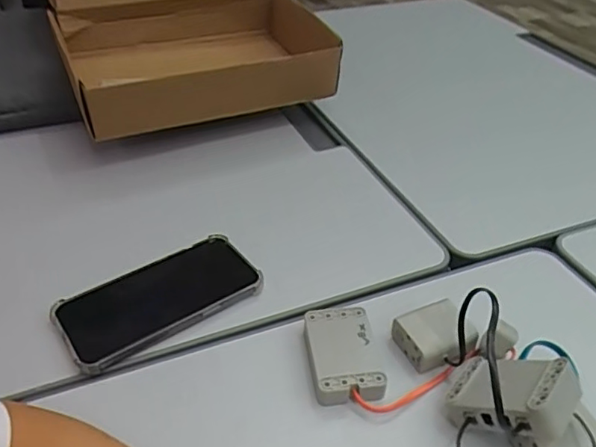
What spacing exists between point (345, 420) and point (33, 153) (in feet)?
1.66

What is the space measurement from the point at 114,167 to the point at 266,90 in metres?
0.20

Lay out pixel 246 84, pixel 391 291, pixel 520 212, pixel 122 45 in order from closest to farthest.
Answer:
pixel 391 291, pixel 246 84, pixel 122 45, pixel 520 212

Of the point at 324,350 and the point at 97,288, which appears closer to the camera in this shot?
the point at 324,350

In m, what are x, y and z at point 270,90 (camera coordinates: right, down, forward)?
(-0.032, -0.154, 0.653)

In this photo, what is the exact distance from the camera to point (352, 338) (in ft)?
1.42

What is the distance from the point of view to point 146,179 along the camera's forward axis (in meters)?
0.61

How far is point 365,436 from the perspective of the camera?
0.39 metres

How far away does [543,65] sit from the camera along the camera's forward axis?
110.8 cm

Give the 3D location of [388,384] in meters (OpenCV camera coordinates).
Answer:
(0.066, 0.117, 0.409)

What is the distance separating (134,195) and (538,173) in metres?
0.88

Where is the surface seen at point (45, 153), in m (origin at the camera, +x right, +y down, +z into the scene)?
(-0.305, -0.085, 0.684)

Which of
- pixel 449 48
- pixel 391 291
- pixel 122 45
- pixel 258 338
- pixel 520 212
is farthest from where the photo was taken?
pixel 520 212

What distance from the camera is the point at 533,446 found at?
0.37 m

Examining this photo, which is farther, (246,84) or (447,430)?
(246,84)

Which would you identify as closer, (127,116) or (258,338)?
(258,338)

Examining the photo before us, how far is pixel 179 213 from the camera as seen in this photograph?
62.9 cm

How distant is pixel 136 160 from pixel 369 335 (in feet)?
1.18

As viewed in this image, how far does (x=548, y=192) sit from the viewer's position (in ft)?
3.88

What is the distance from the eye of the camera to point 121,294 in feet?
1.56

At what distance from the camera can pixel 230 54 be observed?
866mm

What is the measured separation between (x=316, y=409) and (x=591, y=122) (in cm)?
99.6

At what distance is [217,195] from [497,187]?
2.532 ft
